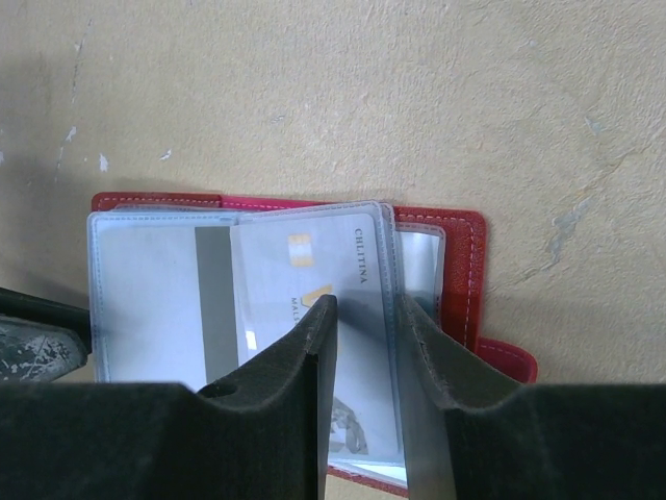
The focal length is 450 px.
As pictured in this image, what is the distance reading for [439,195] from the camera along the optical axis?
5.58 inches

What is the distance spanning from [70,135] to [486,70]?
0.592ft

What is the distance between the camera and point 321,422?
0.325 ft

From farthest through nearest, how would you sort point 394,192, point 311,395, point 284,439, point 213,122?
point 213,122
point 394,192
point 311,395
point 284,439

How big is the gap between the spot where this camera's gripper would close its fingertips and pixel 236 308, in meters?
0.053

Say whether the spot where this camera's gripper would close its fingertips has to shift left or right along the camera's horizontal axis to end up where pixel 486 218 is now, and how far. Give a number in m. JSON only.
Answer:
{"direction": "right", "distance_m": 0.037}

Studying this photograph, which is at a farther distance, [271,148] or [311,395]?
[271,148]

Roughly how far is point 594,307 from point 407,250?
2.32 inches

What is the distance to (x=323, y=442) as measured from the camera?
0.107m

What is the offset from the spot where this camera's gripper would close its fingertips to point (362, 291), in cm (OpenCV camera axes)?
(0.0, -0.4, 0.3)

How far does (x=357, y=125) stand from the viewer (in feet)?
0.491

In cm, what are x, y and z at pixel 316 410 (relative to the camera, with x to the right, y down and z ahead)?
(-0.3, 3.3, 9.4)

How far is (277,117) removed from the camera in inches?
6.39

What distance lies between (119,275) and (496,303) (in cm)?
14.8

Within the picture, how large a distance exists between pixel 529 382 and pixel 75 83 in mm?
216

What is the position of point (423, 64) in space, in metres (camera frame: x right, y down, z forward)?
(0.028, -0.057, 0.137)

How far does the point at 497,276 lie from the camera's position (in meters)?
0.139

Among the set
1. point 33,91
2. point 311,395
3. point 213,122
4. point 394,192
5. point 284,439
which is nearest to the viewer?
point 284,439

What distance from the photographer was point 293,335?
10.6 cm

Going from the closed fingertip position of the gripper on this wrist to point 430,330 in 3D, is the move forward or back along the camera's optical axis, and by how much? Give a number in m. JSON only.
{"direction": "back", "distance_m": 0.043}

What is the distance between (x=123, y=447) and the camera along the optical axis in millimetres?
32

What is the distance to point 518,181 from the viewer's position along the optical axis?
0.131 m

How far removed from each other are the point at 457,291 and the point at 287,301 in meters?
0.060

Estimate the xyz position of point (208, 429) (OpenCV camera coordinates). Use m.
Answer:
(-0.012, 0.017, 0.043)

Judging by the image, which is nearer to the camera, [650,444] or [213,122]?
[650,444]

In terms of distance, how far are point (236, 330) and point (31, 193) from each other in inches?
5.31

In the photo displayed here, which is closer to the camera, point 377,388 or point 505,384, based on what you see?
point 505,384
